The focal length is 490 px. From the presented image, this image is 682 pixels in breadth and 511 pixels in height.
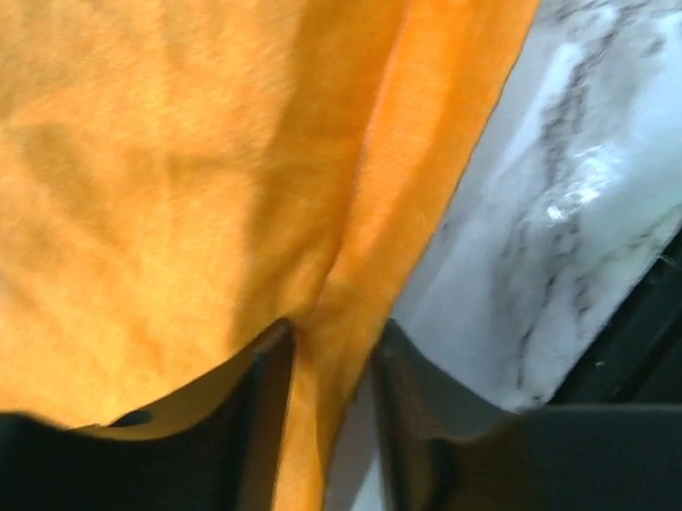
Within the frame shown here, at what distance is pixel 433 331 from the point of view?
15.0cm

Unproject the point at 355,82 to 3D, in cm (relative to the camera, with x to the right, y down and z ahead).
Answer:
(0.4, -5.1, 14.2)

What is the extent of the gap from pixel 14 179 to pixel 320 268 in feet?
0.344

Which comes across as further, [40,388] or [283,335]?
[40,388]

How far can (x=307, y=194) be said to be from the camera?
0.474ft

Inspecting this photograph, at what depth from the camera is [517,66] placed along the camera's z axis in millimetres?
141

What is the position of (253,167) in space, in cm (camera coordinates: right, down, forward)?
(-2.5, -2.6, 14.2)

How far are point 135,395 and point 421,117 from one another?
127 millimetres

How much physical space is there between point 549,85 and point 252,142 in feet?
0.288

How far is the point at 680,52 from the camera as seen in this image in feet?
0.438

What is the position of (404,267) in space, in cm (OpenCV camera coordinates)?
(1.9, 0.3, 14.1)

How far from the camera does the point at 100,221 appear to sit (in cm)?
15.8

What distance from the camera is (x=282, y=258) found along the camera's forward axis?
0.146 meters

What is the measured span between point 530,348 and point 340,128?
0.088 m

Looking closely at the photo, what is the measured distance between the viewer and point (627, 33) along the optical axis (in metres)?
0.135

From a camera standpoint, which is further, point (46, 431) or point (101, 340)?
point (101, 340)

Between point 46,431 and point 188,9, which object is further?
point 188,9

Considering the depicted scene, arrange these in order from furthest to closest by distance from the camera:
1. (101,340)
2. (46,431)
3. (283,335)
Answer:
(101,340) > (283,335) > (46,431)

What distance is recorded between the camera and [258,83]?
140mm

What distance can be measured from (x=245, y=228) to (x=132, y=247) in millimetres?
41

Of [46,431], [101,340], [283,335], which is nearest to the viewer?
[46,431]

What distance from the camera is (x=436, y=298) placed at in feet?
0.489

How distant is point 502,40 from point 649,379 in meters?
0.106
